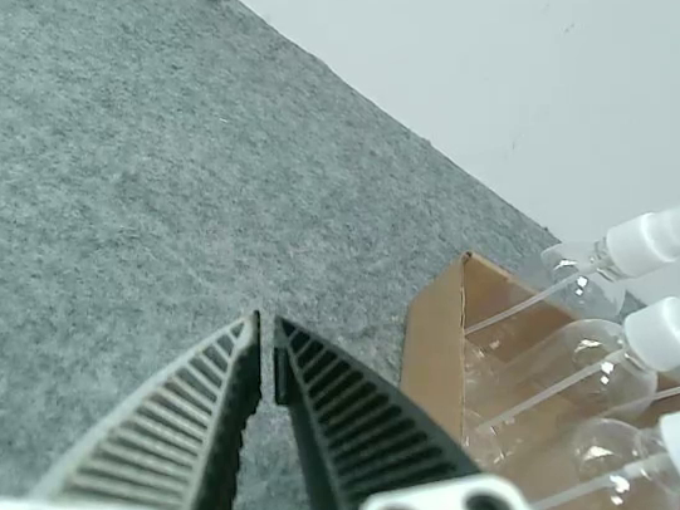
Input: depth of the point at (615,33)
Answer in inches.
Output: 18
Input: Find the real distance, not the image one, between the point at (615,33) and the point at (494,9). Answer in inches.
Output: 4
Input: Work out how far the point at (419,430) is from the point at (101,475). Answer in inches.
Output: 2
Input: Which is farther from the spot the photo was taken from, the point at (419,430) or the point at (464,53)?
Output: point at (464,53)
